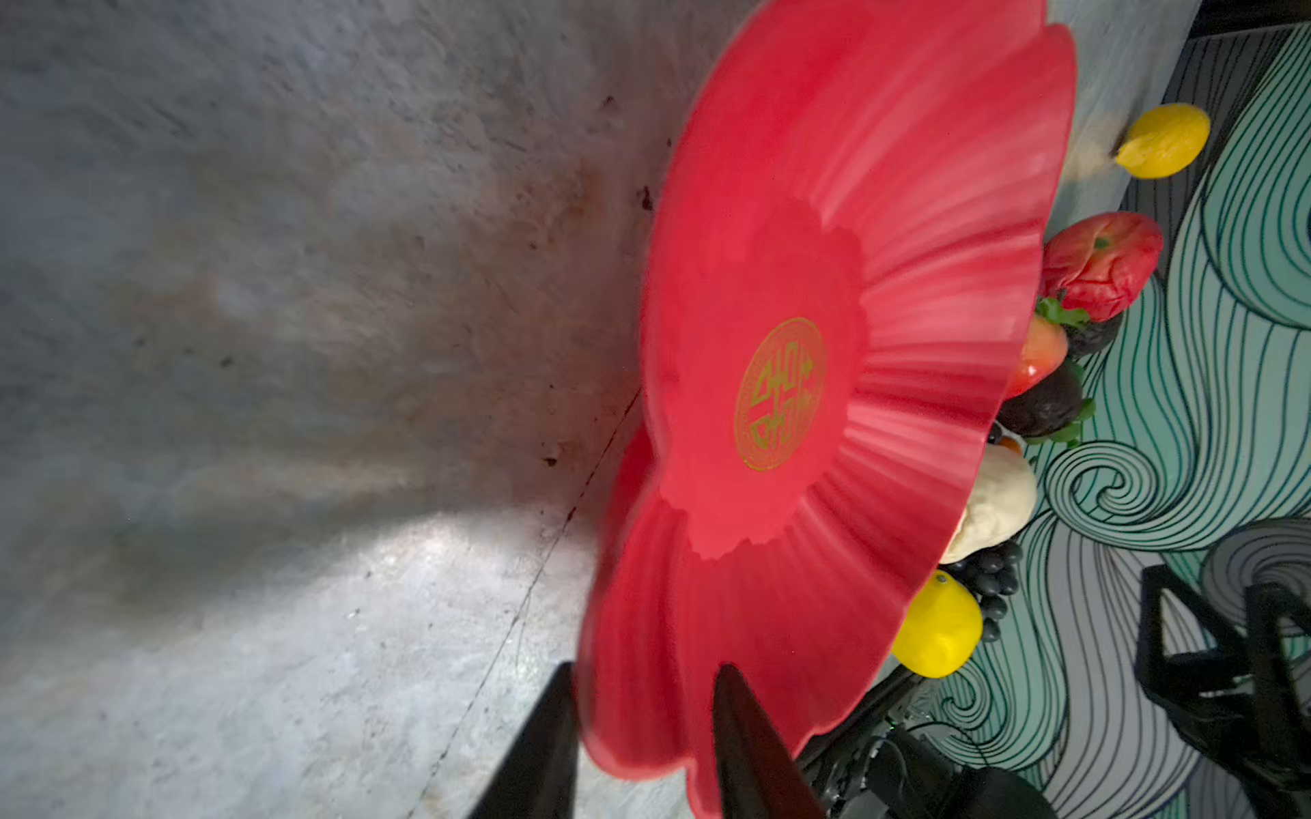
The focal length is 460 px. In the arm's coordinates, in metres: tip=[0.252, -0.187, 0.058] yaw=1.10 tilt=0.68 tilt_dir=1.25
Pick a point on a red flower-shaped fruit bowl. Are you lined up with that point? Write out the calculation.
Red flower-shaped fruit bowl: pixel (844, 271)
Spot straight below the gripper: (526, 556)
Error right in the image ≈ 0.143 m
Error up in the image ≈ 0.067 m
Image right, in the arm's axes = (cos(yaw), sin(yaw)) = (cos(1.10), sin(1.10)) = (0.454, 0.891)
Image up, in the arm's axes = (-sin(yaw), cos(yaw)) = (-0.891, 0.454)
Move = error right × image right + error up × image up = 0.143 × (0.454, 0.891) + 0.067 × (-0.891, 0.454) = (0.005, 0.158) m
New position = tip + move = (0.252, -0.187) + (0.005, 0.158) = (0.257, -0.029) m
Length of the move = √(0.005² + 0.158²) = 0.158 m
Lined up (within 0.02 m)? 0.158 ≥ 0.02, so no
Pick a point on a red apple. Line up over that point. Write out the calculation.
Red apple: pixel (1099, 260)
Spot straight below the gripper: (526, 556)
Error right in the image ≈ 0.442 m
Error up in the image ≈ 0.064 m
Image right, in the arm's axes = (cos(yaw), sin(yaw)) = (cos(1.10), sin(1.10)) = (0.454, 0.891)
Image up, in the arm's axes = (-sin(yaw), cos(yaw)) = (-0.891, 0.454)
Move = error right × image right + error up × image up = 0.442 × (0.454, 0.891) + 0.064 × (-0.891, 0.454) = (0.144, 0.423) m
New position = tip + move = (0.252, -0.187) + (0.144, 0.423) = (0.396, 0.236) m
Length of the move = √(0.144² + 0.423²) = 0.447 m
Already lined up (within 0.02 m)? 0.447 ≥ 0.02, so no
